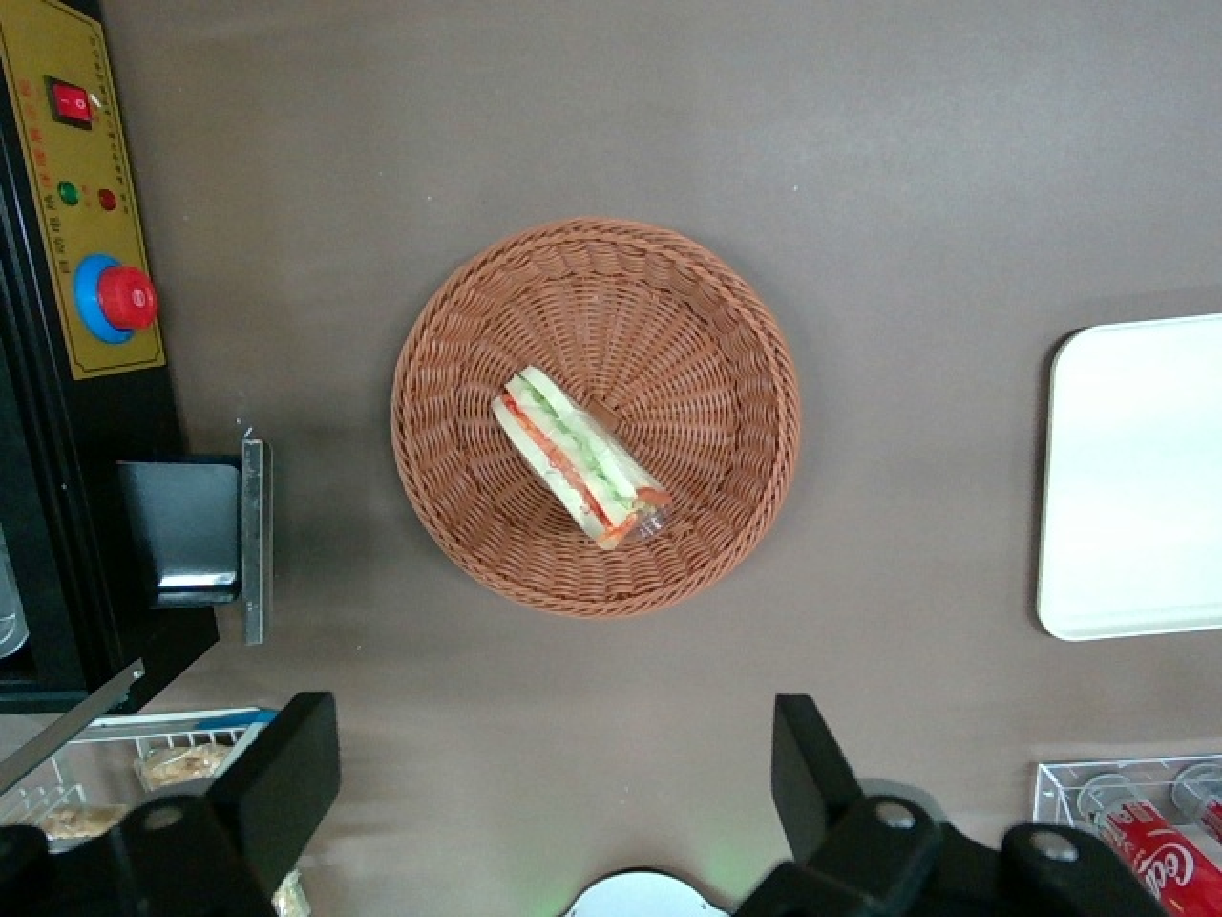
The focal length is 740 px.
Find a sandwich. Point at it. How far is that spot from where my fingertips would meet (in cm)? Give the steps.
Where the fingertips would meet: at (561, 705), depth ≈ 16.3 cm
Sandwich: at (577, 461), depth ≈ 49.8 cm
Forward = object depth - fingertip depth = 49.8 - 16.3 = 33.5 cm
Right of the fingertips ≈ -1.4 cm
Down from the fingertips ≈ -5.7 cm
Total distance = sqrt(forward^2 + right^2 + down^2) = sqrt(33.5^2 + (-1.4)^2 + (-5.7)^2) = 34.0 cm
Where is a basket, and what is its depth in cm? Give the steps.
Location: (461, 383)
Edge pixels: (390, 418), (799, 418)
Size in pixels = 799 - 390 = 409 px
Actual size ≈ 29.2 cm
Depth = focal length * actual size / size in pixels = 740 * 29.2 / 409 = 52.8 cm
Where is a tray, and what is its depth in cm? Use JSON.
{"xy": [1138, 476], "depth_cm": 59.0}
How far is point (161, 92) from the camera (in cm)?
52.4
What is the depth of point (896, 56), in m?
0.513
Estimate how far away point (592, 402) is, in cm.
56.6
